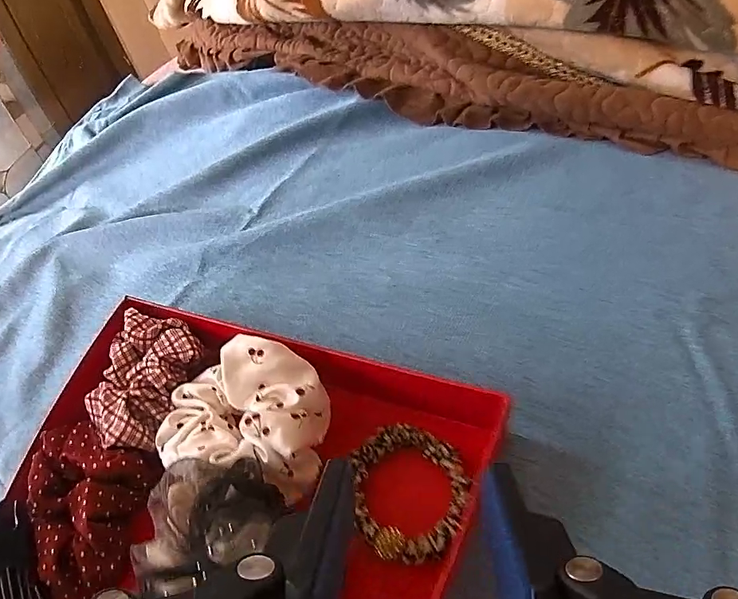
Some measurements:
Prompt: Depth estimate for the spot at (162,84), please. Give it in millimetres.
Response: 531 mm

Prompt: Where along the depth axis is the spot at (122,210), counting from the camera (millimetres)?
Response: 423 mm

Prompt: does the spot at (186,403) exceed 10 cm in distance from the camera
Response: Yep

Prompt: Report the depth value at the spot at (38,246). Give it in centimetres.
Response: 39.6 cm

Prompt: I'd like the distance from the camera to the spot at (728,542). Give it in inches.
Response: 5.6 in

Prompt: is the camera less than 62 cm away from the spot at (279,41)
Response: Yep

